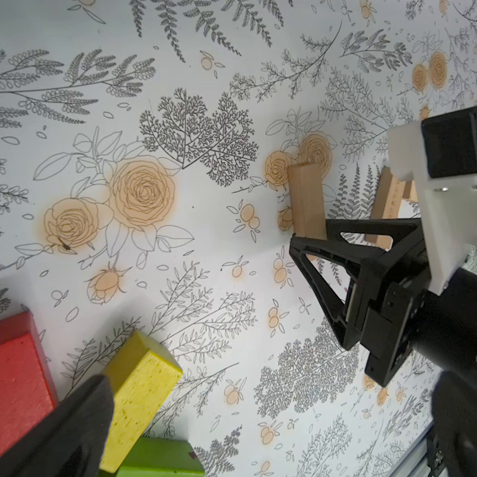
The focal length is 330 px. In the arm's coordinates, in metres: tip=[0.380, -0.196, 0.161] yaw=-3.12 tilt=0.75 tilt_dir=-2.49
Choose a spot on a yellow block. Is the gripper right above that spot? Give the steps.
Yellow block: pixel (143, 369)
Where the gripper would land: (133, 278)
Offset right in the picture: about -0.003 m
Offset up in the picture: about -0.042 m
Picture right, in the arm's axes = (cos(yaw), sin(yaw)) = (cos(-3.12), sin(-3.12)) = (-1.000, -0.022)
Picture up, in the arm's axes = (-sin(yaw), cos(yaw)) = (0.022, -1.000)
Move = offset right * picture right + offset up * picture up = -0.003 * (-1.000, -0.022) + (-0.042) * (0.022, -1.000) = (0.002, 0.042) m
Goal = tip + move = (0.380, -0.196) + (0.002, 0.042) = (0.382, -0.154) m
Distance to move = sqrt(0.002^2 + 0.042^2) = 0.042 m
Lined up (within 0.02 m)? 0.042 >= 0.02, so no
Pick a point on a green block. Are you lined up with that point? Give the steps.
Green block: pixel (162, 469)
Where the gripper would land: (133, 278)
Offset right in the picture: about 0.009 m
Offset up in the picture: about -0.106 m
Picture right, in the arm's axes = (cos(yaw), sin(yaw)) = (cos(-3.12), sin(-3.12)) = (-1.000, -0.022)
Picture up, in the arm's axes = (-sin(yaw), cos(yaw)) = (0.022, -1.000)
Move = offset right * picture right + offset up * picture up = 0.009 * (-1.000, -0.022) + (-0.106) * (0.022, -1.000) = (-0.011, 0.106) m
Goal = tip + move = (0.380, -0.196) + (-0.011, 0.106) = (0.369, -0.090) m
Distance to move = sqrt((-0.011)^2 + 0.106^2) = 0.107 m
Lined up (within 0.02 m)? 0.107 >= 0.02, so no
